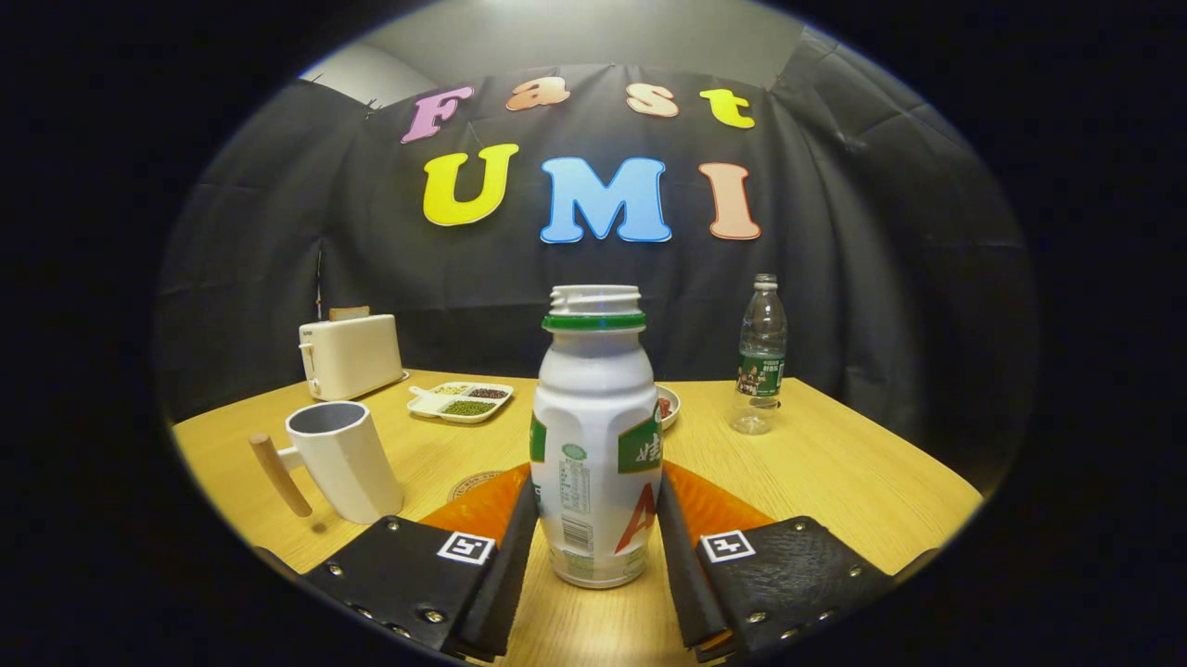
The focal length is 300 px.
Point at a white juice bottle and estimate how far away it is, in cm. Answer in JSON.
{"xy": [595, 409], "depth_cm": 9.7}
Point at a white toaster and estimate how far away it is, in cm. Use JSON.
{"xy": [348, 346], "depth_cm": 41.0}
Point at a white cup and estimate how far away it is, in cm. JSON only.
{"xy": [368, 483], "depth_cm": 13.8}
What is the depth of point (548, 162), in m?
0.66
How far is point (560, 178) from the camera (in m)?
0.67
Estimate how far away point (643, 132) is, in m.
0.63
